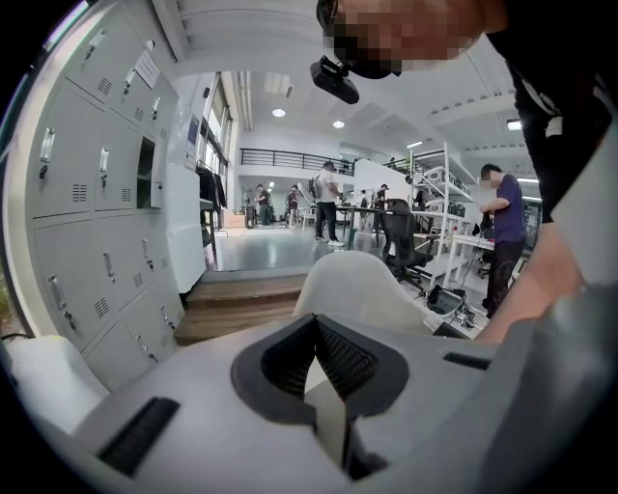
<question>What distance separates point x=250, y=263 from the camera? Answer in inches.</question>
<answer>65.6 in</answer>
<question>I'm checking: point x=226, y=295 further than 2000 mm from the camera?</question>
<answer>nope</answer>
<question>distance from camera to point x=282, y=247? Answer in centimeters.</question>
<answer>248.1 cm</answer>
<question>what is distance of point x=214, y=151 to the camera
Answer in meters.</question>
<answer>3.271 m</answer>
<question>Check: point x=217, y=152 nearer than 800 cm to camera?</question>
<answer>yep</answer>
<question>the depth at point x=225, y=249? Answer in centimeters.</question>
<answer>219.2 cm</answer>
